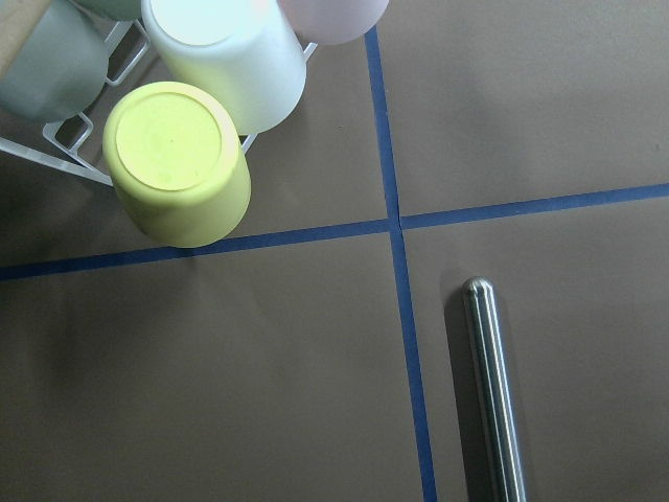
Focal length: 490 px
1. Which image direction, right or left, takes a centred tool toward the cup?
Left.
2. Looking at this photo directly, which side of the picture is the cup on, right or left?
Left.
